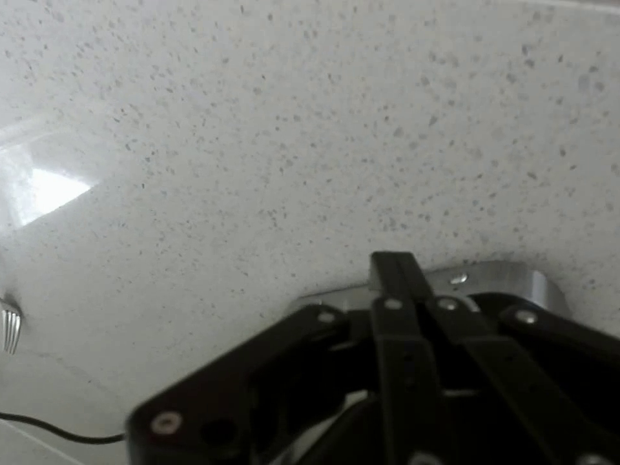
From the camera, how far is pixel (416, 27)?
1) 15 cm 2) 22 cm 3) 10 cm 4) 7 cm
2
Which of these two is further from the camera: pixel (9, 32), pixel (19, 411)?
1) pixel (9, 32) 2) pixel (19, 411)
2
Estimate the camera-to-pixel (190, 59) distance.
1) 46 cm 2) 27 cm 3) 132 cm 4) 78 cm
2
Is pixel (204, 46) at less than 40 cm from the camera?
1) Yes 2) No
1
